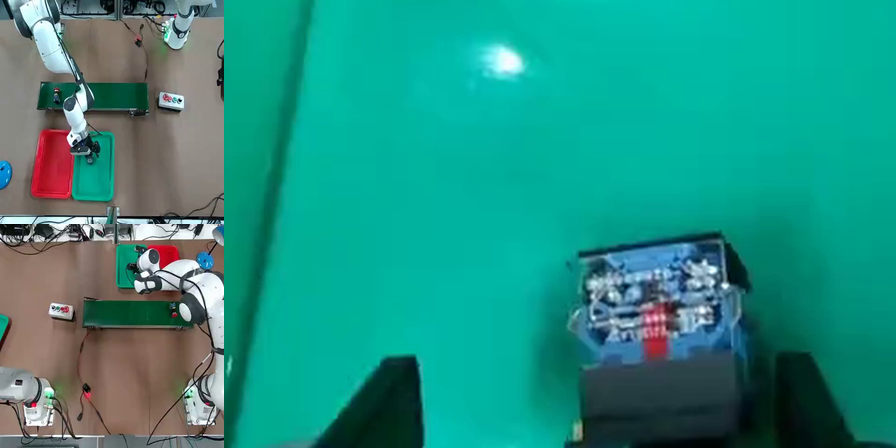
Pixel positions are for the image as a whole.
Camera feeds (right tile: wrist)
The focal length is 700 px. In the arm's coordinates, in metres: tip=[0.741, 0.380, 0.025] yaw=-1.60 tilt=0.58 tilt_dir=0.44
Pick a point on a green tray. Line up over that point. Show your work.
Green tray: at (605, 104)
Where the gripper would land: (604, 370)
Error right in the picture ≈ -0.006 m
Error up in the picture ≈ 0.072 m
Picture right, in the arm's axes = (cos(yaw), sin(yaw)) = (cos(-1.60), sin(-1.60)) = (-0.029, -1.000)
Picture up, in the arm's axes = (-sin(yaw), cos(yaw)) = (1.000, -0.029)
Move = error right · picture right + error up · picture up = -0.006 · (-0.029, -1.000) + 0.072 · (1.000, -0.029) = (0.072, 0.004) m
Target = tip + move = (0.741, 0.380) + (0.072, 0.004) = (0.813, 0.384) m
Length of the move = √(0.072² + 0.004²) = 0.072 m
Lined up to begin with (within 0.02 m)? 0.072 ≥ 0.02, so no
